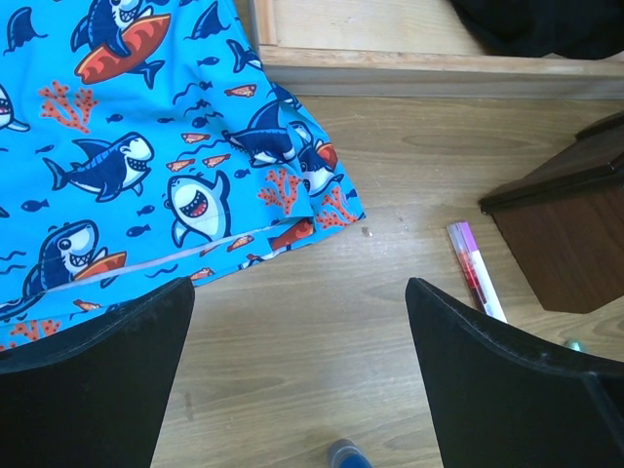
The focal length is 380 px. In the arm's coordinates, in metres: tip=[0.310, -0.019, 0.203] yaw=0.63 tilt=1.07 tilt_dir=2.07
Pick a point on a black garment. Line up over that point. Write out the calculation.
Black garment: at (523, 28)
Going straight down, the gripper lands at: (255, 298)
Error right in the picture ≈ 0.241 m
Error up in the picture ≈ 0.255 m
Picture right, in the arm's axes = (cos(yaw), sin(yaw)) = (cos(0.63), sin(0.63)) = (0.808, 0.589)
Picture up, in the arm's axes = (-sin(yaw), cos(yaw)) = (-0.589, 0.808)
Move = error right * picture right + error up * picture up = 0.241 * (0.808, 0.589) + 0.255 * (-0.589, 0.808) = (0.045, 0.348) m
New position = tip + move = (0.310, -0.019) + (0.045, 0.348) = (0.355, 0.329) m
Length of the move = sqrt(0.045^2 + 0.348^2) = 0.351 m
Lined up before the move (within 0.02 m)? 0.351 >= 0.02, so no
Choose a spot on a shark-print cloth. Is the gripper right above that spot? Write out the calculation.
Shark-print cloth: at (159, 163)
Going straight down, the gripper lands at: (255, 298)
Error right in the picture ≈ -0.086 m
Error up in the picture ≈ 0.112 m
Picture right, in the arm's axes = (cos(yaw), sin(yaw)) = (cos(0.63), sin(0.63)) = (0.808, 0.589)
Picture up, in the arm's axes = (-sin(yaw), cos(yaw)) = (-0.589, 0.808)
Move = error right * picture right + error up * picture up = -0.086 * (0.808, 0.589) + 0.112 * (-0.589, 0.808) = (-0.135, 0.040) m
New position = tip + move = (0.310, -0.019) + (-0.135, 0.040) = (0.175, 0.021) m
Length of the move = sqrt((-0.135)^2 + 0.040^2) = 0.141 m
Lined up (within 0.02 m)? 0.141 >= 0.02, so no
